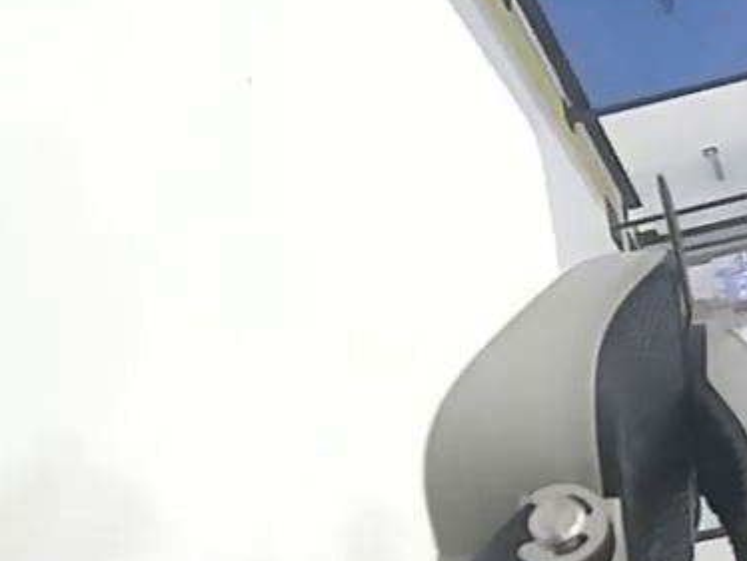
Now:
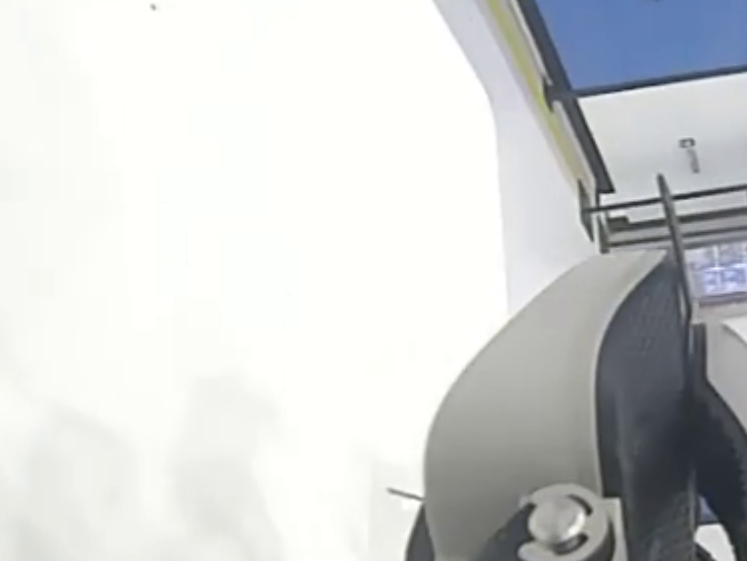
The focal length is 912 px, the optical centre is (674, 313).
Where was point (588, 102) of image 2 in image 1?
[609, 120]
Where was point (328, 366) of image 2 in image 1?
[421, 402]
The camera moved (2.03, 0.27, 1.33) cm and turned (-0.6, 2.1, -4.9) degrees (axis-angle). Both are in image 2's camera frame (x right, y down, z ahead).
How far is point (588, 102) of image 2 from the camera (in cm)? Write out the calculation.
Same point in image 1: (609, 120)
Lens distortion: small
With the camera's turn undone = (609, 120) rotated by (0.6, -2.1, 4.9) degrees = (592, 103)
Parallax in x = 592 - 588 = 4 px, too small to triangulate
Depth by eye: about 381.7 cm
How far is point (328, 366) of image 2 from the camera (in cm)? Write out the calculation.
Same point in image 1: (421, 402)
Lens distortion: small
With the camera's turn undone = (421, 402) rotated by (0.6, -2.1, 4.9) degrees = (379, 370)
Parallax in x = 379 - 328 = 51 px
Pixels from centre = 379 - 674 = -295 px
Depth = (focal length * move right - pixels from centre * move ahead) / parallax = (912 * 2.03 - (-295) * 1.33) / 51 = (1851.36 - (-392.35)) / 51 = 2243.71 / 51 = 44.0 cm
